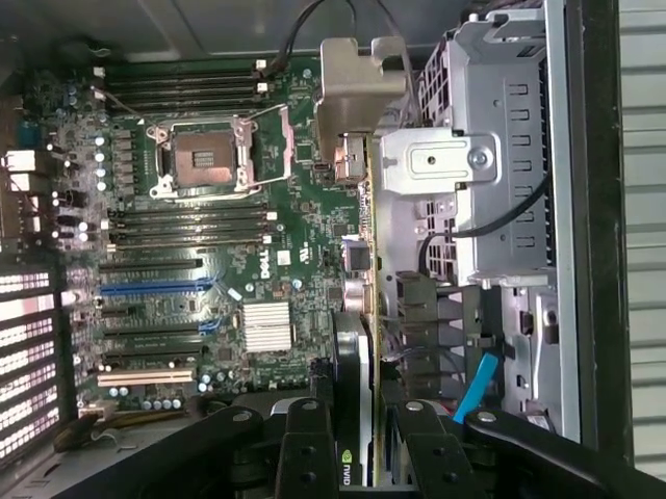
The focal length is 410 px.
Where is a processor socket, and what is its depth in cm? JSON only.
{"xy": [204, 156], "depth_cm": 37.9}
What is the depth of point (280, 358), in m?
0.39
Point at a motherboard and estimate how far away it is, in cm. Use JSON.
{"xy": [204, 218], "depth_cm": 38.0}
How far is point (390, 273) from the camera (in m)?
0.40
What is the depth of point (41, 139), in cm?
37.6
